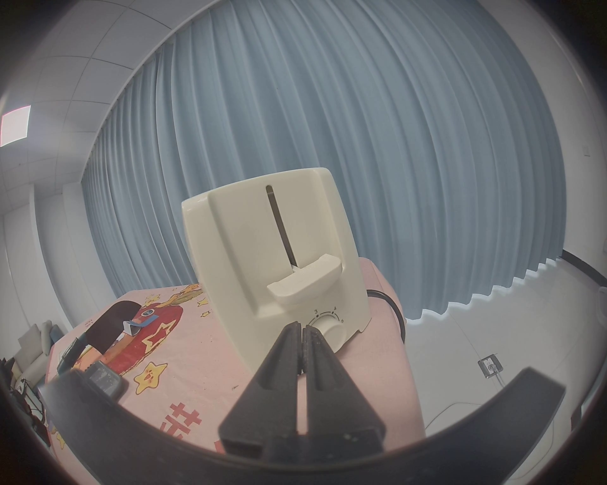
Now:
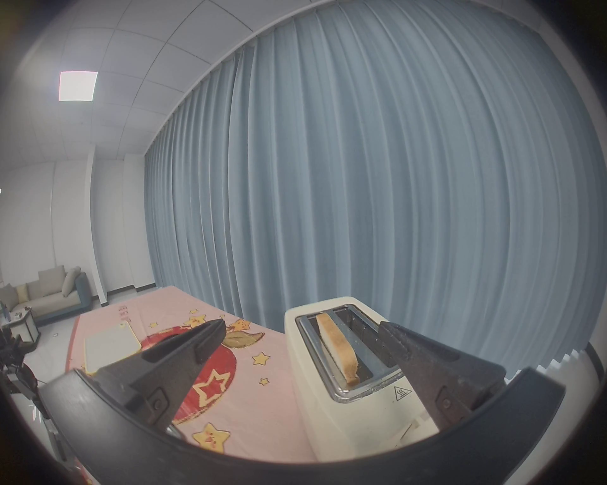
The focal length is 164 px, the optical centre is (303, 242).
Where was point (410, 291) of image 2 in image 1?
[356, 229]
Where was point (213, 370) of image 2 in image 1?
[162, 323]
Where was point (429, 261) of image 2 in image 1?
[364, 196]
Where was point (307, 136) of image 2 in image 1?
[228, 111]
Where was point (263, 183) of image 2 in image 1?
[196, 167]
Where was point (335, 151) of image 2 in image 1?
[255, 119]
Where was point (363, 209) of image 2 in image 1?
[291, 163]
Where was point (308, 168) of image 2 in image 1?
[233, 140]
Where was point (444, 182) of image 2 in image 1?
[359, 122]
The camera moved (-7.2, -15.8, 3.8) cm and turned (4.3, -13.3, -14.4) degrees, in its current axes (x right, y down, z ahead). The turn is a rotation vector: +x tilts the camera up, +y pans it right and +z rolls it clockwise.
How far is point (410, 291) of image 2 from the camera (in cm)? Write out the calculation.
Match in image 1: (356, 229)
Lens distortion: too large to triangulate
Depth by eye ≈ 69.8 cm
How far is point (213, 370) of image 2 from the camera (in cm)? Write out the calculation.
Match in image 1: (162, 323)
Lens distortion: too large to triangulate
Depth by eye ≈ 26.8 cm
